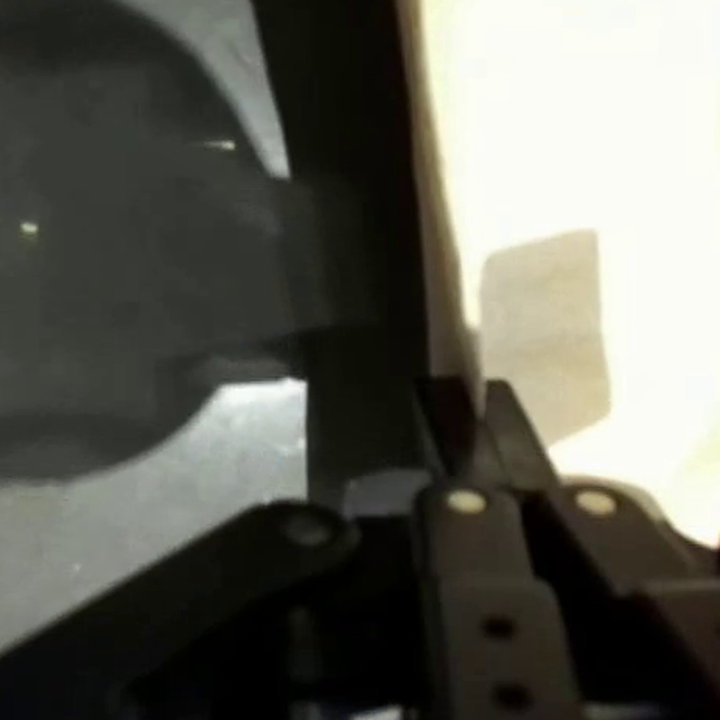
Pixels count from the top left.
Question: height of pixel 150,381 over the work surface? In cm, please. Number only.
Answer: 0.0

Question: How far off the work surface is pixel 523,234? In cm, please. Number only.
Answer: 3.4

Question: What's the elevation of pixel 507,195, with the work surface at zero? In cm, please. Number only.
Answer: 3.3

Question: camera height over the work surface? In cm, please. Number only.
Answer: 19.8

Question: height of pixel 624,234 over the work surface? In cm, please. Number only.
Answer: 3.1

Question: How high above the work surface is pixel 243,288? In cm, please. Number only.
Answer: 0.0

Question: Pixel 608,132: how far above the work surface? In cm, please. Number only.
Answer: 3.0

